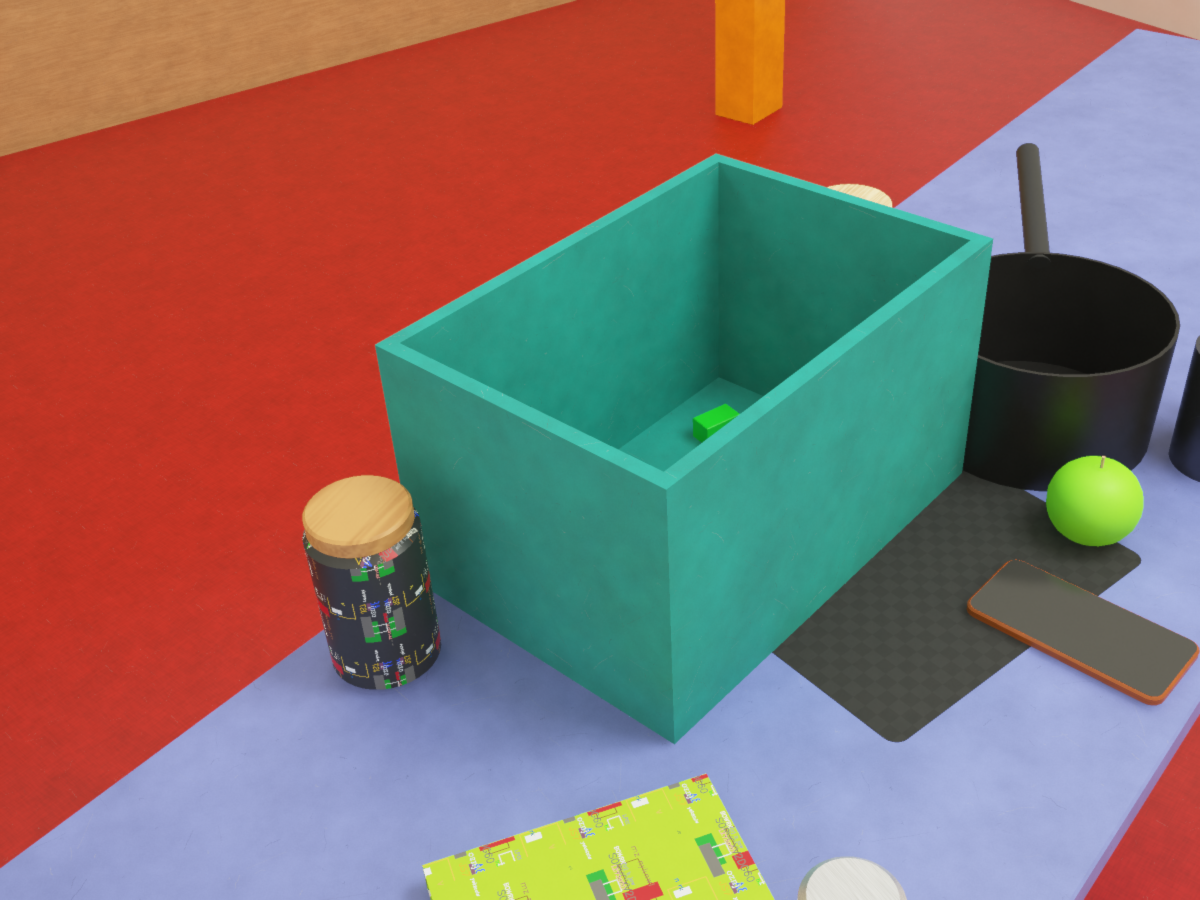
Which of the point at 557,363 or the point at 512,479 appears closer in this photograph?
the point at 512,479

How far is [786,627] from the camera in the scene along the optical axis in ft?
3.197

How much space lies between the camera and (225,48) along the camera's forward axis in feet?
13.785

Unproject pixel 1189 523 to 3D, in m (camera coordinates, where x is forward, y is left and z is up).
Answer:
(1.060, -0.466, -0.058)

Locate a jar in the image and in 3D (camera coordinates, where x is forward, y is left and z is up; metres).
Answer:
[372,581], at (0.896, 0.152, -0.088)

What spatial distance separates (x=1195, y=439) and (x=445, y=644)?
0.622 meters

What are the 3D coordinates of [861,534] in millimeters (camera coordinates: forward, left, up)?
(1015, -198, -64)

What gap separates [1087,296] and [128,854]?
896 mm

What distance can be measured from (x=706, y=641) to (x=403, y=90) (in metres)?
3.634

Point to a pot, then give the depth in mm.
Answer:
(1063, 337), 1222 mm

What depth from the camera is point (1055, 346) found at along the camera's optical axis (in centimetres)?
123.0

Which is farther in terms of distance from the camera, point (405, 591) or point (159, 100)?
point (159, 100)

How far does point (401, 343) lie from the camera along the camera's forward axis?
924 mm

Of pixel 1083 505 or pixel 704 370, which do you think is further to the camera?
pixel 704 370

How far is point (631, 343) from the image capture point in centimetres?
113.0

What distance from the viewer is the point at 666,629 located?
0.847 metres

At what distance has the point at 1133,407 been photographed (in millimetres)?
1062

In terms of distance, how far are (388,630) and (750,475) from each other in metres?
0.275

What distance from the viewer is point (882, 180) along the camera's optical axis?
3533mm
